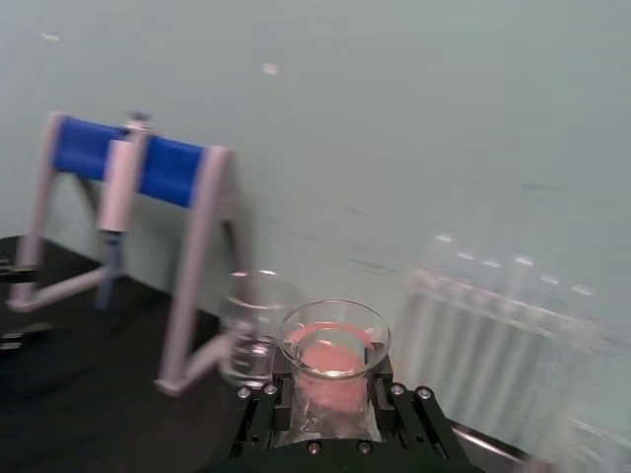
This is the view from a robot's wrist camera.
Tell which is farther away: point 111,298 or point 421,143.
point 111,298
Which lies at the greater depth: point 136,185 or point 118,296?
point 118,296
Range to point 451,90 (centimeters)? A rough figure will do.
37 cm
